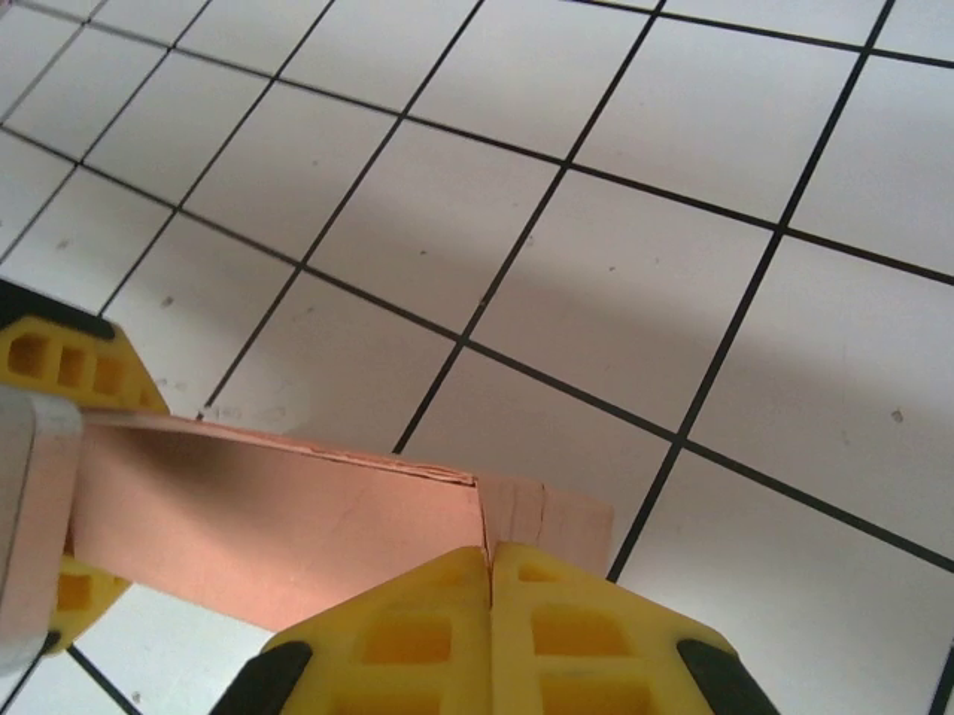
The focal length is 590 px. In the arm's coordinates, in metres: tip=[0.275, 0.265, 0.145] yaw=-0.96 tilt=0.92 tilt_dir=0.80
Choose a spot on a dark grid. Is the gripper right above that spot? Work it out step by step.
Dark grid: at (866, 51)
Spot straight below the gripper: (579, 608)
Gap right in the picture ≈ 0.149 m
Gap up in the picture ≈ 0.227 m
Picture right, in the arm's axes = (cos(yaw), sin(yaw)) = (cos(-0.96), sin(-0.96)) = (0.574, -0.819)
Picture up, in the arm's axes = (-sin(yaw), cos(yaw)) = (0.819, 0.574)
Move = gap right · picture right + gap up · picture up = 0.149 · (0.574, -0.819) + 0.227 · (0.819, 0.574) = (0.271, 0.008) m
Target = tip + move = (0.275, 0.265) + (0.271, 0.008) = (0.546, 0.273) m
Length of the move = √(0.271² + 0.008²) = 0.271 m
Lined up (within 0.02 m)? 0.271 ≥ 0.02, so no
